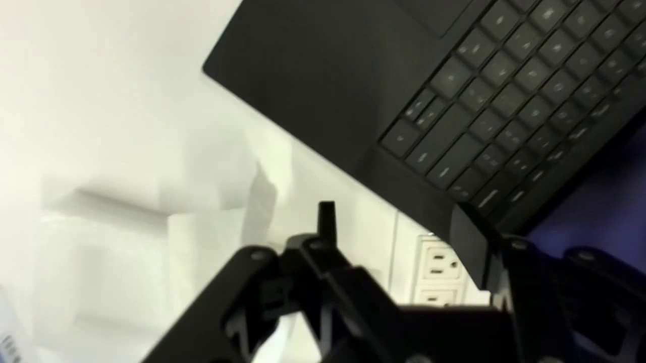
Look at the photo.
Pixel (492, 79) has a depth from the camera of 21.7 cm.
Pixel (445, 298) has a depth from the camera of 28.6 cm.
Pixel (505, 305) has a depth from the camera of 9.7 cm.
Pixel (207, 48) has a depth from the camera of 21.2 cm.
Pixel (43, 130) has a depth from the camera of 22.6 cm.
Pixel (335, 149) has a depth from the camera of 23.2 cm.
